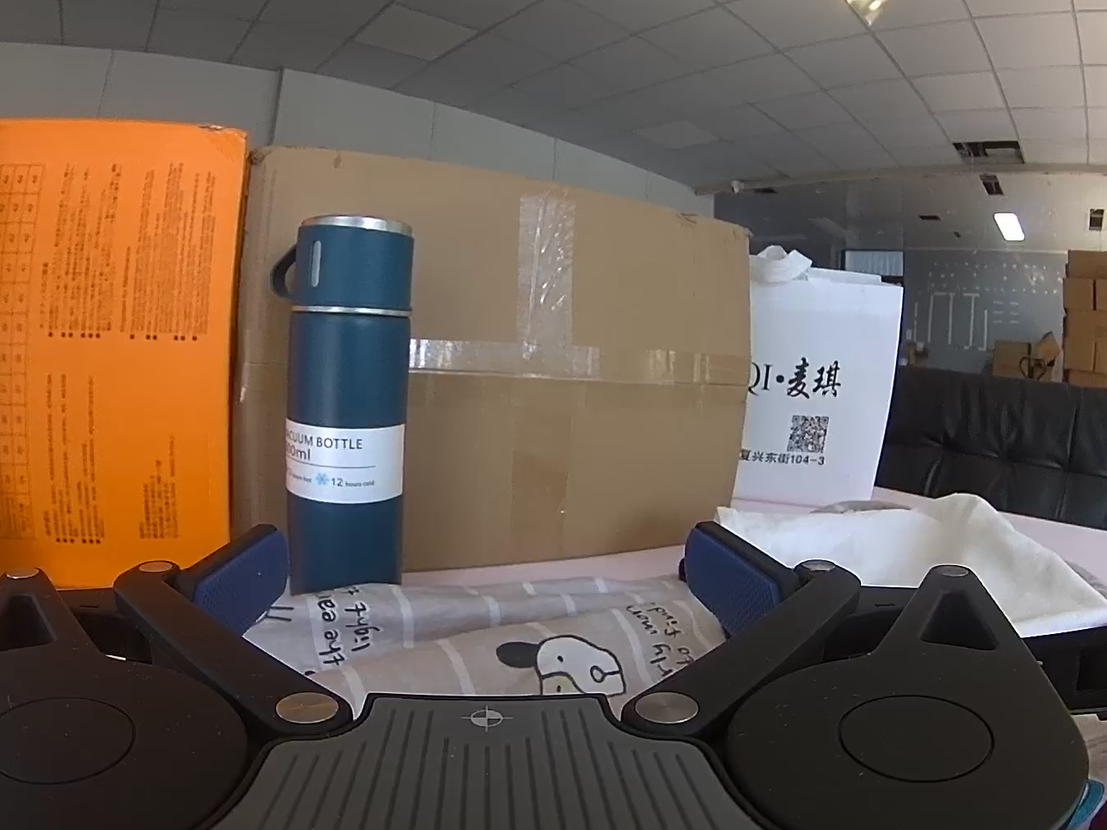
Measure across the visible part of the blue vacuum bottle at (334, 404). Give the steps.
True size ≈ 6.2 cm
Opposite edges: (287, 403), (406, 406)
Apparent size = √((406 − 287)² + (406 − 403)²) = 119 px
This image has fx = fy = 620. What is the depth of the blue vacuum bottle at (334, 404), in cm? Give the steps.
Distance from the camera = focal length × true size ÷ apparent size = 620 × 6.2 ÷ 119 = 32.3 cm
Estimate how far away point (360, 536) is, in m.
0.305
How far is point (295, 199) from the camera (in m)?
0.356
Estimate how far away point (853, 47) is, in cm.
253.9
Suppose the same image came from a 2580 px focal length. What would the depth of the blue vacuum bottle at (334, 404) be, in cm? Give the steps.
Distance from the camera = focal length × true size ÷ apparent size = 2580 × 6.2 ÷ 119 = 134.4 cm
